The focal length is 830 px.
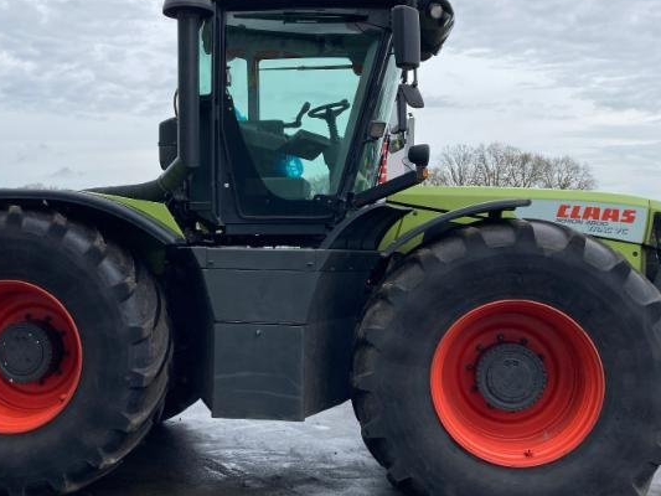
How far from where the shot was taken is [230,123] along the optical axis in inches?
178

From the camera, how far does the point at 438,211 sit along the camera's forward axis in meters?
4.60

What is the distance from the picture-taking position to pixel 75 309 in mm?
4016

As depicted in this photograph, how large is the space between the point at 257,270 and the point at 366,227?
72cm

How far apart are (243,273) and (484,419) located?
1.38 metres

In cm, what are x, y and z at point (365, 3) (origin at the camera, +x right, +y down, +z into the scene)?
(18, -127, 439)

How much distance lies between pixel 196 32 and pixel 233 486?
2.44 m

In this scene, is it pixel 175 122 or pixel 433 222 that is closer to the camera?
pixel 433 222

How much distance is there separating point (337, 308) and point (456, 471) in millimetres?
1039

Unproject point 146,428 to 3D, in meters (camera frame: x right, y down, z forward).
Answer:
(-0.92, 0.91, 4.11)

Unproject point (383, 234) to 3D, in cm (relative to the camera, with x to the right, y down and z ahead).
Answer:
(30, -7, 469)

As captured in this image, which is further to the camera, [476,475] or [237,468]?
[237,468]

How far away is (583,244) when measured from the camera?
3860 millimetres

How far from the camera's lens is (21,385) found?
168 inches

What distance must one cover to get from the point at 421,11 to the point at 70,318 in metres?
2.42

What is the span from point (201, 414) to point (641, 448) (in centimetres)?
364

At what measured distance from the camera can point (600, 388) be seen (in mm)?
3842

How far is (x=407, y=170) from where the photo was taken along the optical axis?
4545 mm

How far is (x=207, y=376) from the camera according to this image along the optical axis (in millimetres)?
4188

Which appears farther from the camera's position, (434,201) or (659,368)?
(434,201)

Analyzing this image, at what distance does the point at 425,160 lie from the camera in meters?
4.35
